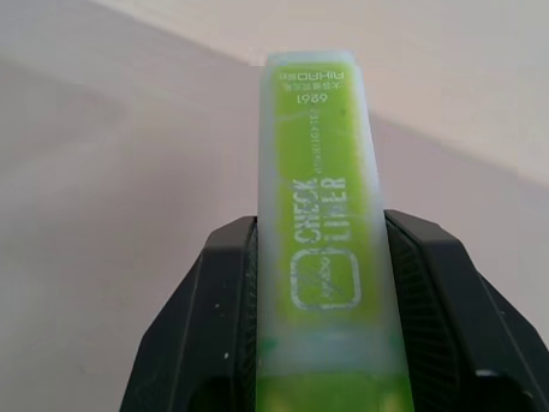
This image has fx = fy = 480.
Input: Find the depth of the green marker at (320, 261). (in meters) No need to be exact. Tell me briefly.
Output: Relative to the camera, the green marker at (320, 261) sits at a depth of 0.08 m.
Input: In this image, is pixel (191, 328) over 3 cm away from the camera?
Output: Yes
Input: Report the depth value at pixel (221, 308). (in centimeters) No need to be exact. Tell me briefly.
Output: Pixel (221, 308) sits 6 cm from the camera.
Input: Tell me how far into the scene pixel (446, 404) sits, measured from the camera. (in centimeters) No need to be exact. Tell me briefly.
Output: In camera coordinates, pixel (446, 404) has a depth of 6 cm.
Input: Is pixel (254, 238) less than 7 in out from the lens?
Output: Yes
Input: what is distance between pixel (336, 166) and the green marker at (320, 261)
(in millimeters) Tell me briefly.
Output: distance from pixel (336, 166) to the green marker at (320, 261) is roughly 23 mm
